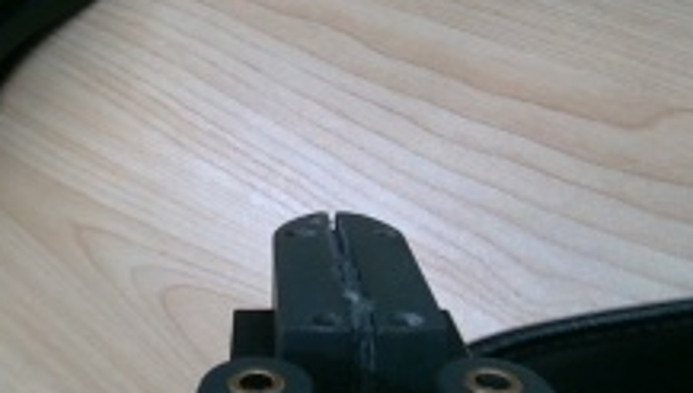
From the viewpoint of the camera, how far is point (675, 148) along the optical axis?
0.211 m

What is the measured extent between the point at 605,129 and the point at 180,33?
16.2 cm

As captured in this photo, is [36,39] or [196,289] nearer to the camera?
[196,289]

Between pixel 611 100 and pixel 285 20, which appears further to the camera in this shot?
pixel 285 20

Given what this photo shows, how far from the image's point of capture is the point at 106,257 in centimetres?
23.3

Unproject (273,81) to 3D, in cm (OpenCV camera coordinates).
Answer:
(-2.7, -4.2, 25.5)

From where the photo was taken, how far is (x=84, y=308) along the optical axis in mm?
225

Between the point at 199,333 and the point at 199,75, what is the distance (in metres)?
0.104

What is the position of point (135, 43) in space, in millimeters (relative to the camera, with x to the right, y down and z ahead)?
(-87, -63, 281)

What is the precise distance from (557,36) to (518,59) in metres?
0.015

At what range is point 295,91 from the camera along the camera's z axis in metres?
0.251

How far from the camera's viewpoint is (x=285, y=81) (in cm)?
25.4

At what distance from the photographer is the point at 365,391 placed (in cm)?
8.0

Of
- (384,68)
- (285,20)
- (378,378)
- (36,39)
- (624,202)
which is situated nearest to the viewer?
(378,378)

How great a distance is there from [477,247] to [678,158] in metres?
0.062

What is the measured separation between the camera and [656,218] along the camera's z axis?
0.202 metres

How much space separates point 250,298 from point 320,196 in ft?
0.133

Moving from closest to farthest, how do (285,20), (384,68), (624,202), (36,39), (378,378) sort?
1. (378,378)
2. (624,202)
3. (384,68)
4. (285,20)
5. (36,39)

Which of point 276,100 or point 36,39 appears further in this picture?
point 36,39

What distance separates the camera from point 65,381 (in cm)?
21.3

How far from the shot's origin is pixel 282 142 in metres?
0.241

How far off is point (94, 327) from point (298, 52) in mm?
122

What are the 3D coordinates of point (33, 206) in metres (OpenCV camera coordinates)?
(-0.118, 0.003, 0.251)
